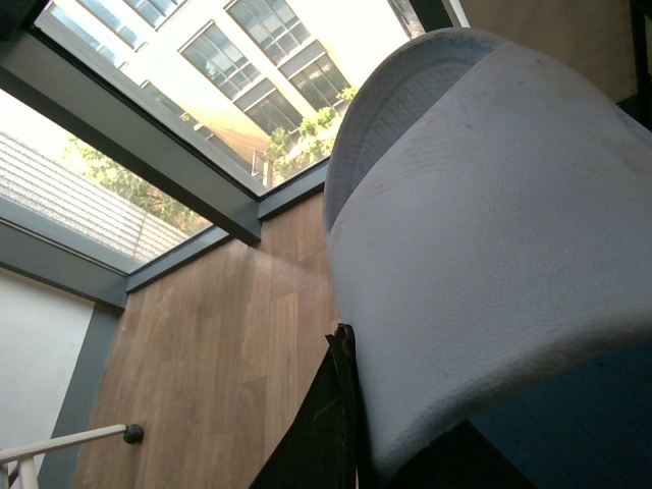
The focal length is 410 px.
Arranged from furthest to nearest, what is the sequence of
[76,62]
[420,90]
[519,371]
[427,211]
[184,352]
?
1. [184,352]
2. [76,62]
3. [420,90]
4. [427,211]
5. [519,371]

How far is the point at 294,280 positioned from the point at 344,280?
104.1 centimetres

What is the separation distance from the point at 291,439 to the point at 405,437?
0.058 ft

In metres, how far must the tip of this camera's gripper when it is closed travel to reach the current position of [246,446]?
0.981

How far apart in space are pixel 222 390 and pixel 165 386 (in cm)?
29.7

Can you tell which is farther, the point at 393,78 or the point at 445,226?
the point at 393,78

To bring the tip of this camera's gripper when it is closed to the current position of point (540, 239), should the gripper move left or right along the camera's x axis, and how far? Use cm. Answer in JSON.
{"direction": "right", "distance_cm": 2.6}

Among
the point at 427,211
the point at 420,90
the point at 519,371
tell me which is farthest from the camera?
the point at 420,90

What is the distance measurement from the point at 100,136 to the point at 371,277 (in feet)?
3.588

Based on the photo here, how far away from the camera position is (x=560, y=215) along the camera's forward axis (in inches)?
2.65

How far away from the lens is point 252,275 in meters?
1.281

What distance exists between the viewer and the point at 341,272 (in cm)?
10.8

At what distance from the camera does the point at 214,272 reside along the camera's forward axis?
1.440 metres

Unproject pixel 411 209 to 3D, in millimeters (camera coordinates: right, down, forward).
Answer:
(18, -9, 85)

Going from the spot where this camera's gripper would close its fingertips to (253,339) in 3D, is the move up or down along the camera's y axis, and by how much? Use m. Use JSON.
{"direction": "down", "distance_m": 0.227}

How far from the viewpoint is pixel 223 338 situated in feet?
3.983

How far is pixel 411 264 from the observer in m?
0.078

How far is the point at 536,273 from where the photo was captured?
0.063 meters

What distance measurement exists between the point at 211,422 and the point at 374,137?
110.2cm

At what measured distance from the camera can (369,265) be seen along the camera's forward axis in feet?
0.298

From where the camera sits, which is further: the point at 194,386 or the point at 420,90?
the point at 194,386

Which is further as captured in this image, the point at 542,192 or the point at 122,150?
the point at 122,150

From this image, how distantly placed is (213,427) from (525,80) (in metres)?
1.135

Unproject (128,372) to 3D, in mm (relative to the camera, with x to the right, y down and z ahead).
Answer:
(-722, 448, 1483)

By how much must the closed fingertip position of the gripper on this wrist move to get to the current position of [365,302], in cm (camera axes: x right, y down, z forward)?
(0.0, -1.0, -1.3)

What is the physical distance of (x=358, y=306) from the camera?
91mm

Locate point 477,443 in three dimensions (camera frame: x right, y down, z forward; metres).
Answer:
(0.023, 0.029, 0.061)
